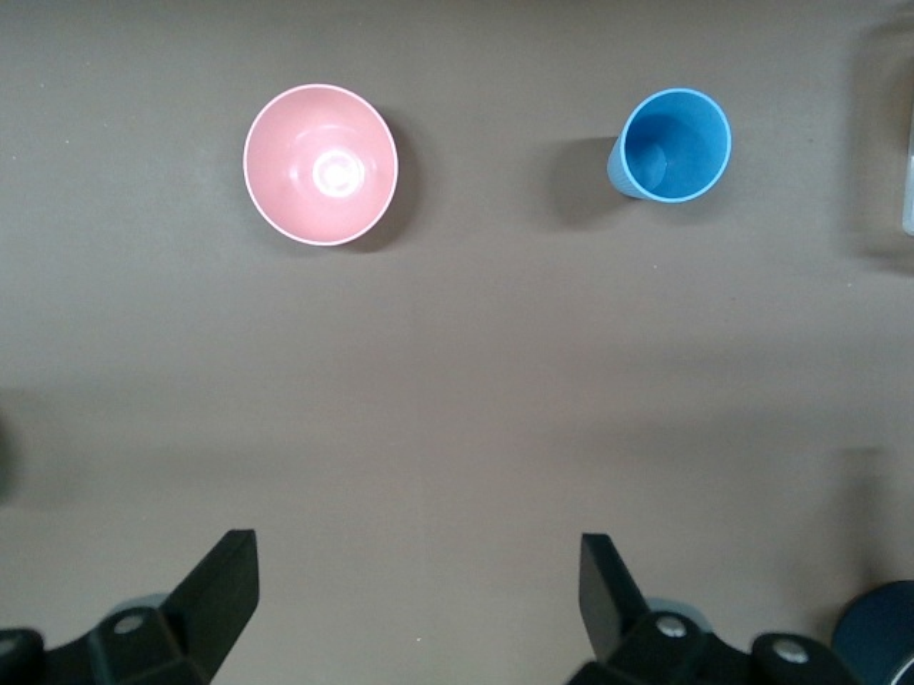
**Question:** What would you say the width of the pink bowl is?
**Answer:** 13.5 cm

